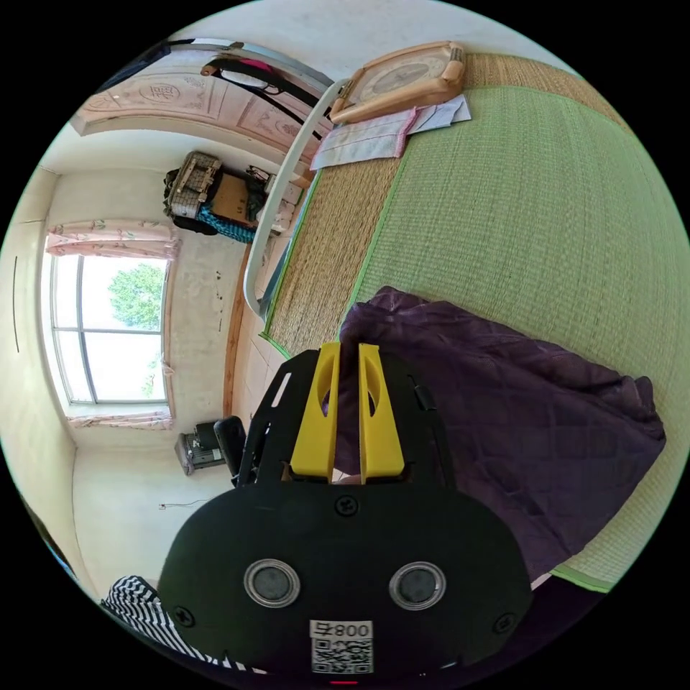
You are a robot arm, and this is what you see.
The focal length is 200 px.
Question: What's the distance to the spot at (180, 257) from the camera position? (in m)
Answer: It's 2.054 meters away.

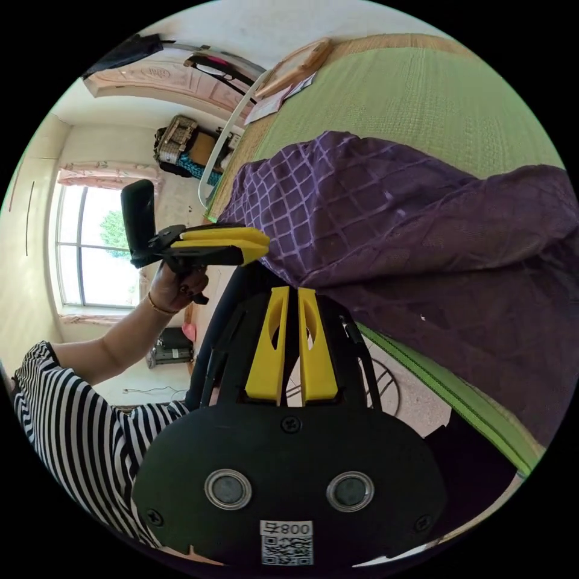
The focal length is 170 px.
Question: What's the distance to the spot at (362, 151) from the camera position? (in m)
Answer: It's 0.165 meters away.

